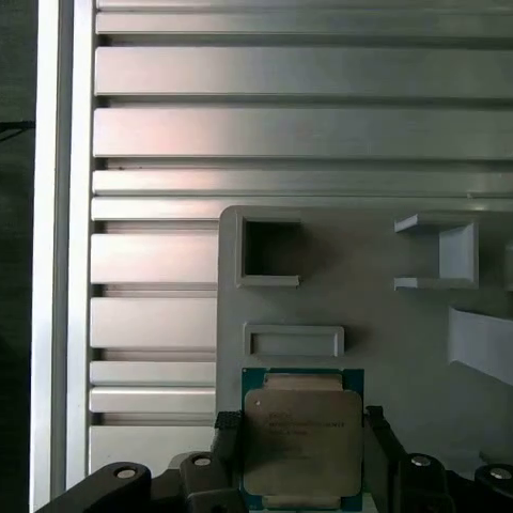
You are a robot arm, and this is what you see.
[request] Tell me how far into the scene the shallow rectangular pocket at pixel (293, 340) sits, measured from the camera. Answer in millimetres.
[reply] 246 millimetres.
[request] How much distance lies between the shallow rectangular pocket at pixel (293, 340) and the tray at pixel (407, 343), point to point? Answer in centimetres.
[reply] 7.1 centimetres.
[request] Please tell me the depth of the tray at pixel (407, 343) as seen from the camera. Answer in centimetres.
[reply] 25.7 centimetres.
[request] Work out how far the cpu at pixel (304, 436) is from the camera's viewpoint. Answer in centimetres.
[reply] 15.0 centimetres.
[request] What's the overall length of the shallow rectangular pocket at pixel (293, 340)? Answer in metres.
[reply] 0.058 metres.
